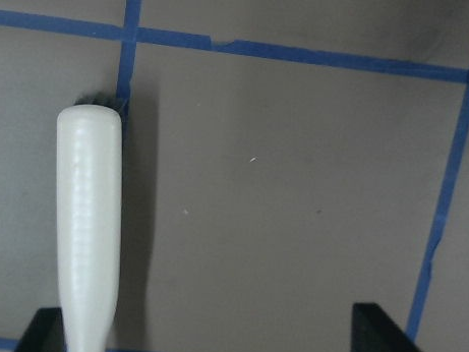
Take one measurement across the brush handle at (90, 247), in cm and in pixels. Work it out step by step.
Physical size ≈ 3.7 cm
Endpoints: (58, 247), (119, 247)
Size in the image = 119 - 58 = 61 px
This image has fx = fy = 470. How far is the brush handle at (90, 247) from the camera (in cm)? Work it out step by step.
Distance = focal length × physical size / size in the image = 470 × 3.7 / 61 = 28.5 cm
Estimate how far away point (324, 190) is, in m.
0.34
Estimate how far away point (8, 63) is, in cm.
31.8
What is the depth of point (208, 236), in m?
0.35
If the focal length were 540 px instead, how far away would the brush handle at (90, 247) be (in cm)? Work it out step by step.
Distance = focal length × physical size / size in the image = 540 × 3.7 / 61 = 32.8 cm
